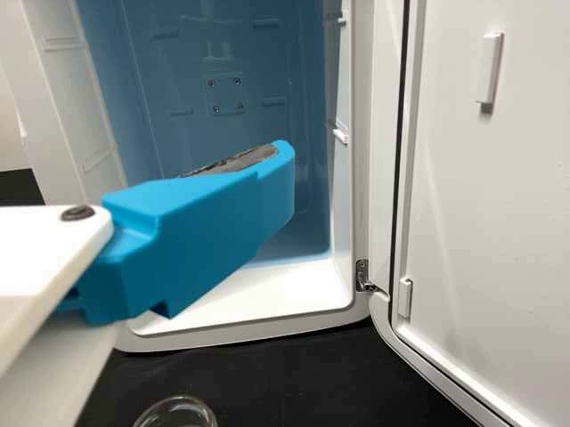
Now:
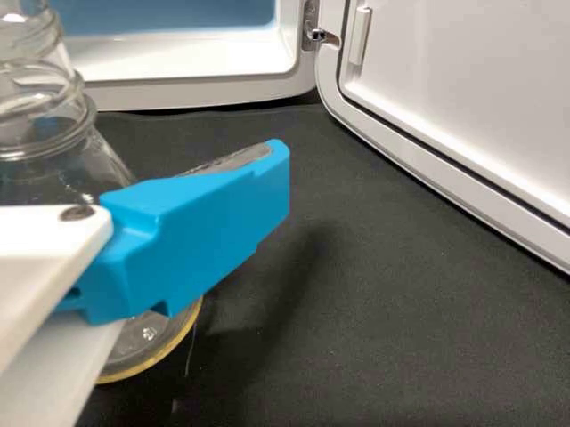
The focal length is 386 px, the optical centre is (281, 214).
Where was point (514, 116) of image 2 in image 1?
[546, 399]
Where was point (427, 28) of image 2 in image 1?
[459, 310]
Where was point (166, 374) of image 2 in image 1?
out of view
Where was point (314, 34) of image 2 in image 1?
[366, 286]
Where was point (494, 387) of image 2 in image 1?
out of view
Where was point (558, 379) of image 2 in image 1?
out of view
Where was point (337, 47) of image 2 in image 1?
[387, 299]
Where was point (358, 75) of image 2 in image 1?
[407, 322]
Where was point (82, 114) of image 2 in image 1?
out of view
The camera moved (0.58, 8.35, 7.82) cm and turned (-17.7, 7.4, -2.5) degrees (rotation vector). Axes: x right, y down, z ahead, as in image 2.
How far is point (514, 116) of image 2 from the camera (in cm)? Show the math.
Same point in image 1: (546, 399)
Lens distortion: small
Corrected for the turn = (546, 399) rotated by (17.7, -7.4, 2.5) degrees = (454, 268)
Disparity in y = 268 - 116 = 152 px
Pixels from centre = 268 - 214 = 54 px
Depth = (focal length * move down - pixels from centre * move ahead) / disparity = (386 * 8.35 - 54 * 7.82) / 152 = (3223.1 - 422.28) / 152 = 2800.82 / 152 = 18.4 cm
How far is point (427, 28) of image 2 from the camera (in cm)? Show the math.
Same point in image 1: (459, 310)
Lens distortion: small
Corrected for the turn = (459, 310) rotated by (17.7, -7.4, 2.5) degrees = (396, 193)
Disparity in y = 193 - 28 = 165 px
Pixels from centre = 193 - 214 = -21 px
Depth = (focal length * move down - pixels from centre * move ahead) / disparity = (386 * 8.35 - (-21) * 7.82) / 165 = (3223.1 - (-164.22)) / 165 = 3387.32 / 165 = 20.5 cm
